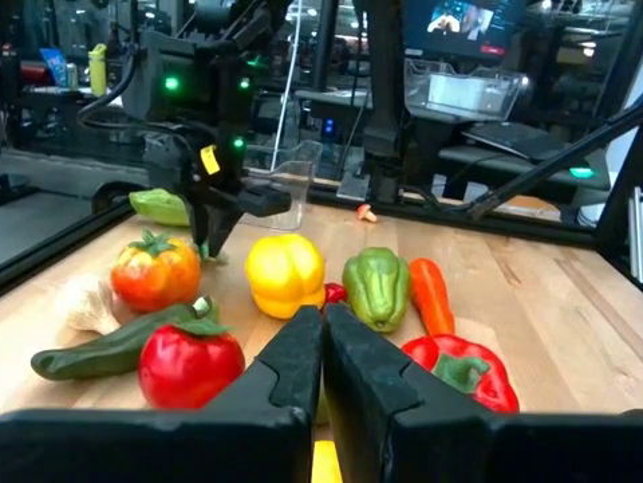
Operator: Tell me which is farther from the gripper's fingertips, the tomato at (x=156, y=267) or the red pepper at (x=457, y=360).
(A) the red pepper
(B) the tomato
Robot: B
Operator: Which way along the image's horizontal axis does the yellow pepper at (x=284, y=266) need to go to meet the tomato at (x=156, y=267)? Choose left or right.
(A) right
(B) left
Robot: B
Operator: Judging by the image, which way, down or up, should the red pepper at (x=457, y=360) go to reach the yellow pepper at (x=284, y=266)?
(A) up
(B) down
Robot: A
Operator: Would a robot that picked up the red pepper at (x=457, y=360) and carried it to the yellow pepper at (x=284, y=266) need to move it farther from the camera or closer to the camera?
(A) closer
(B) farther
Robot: B
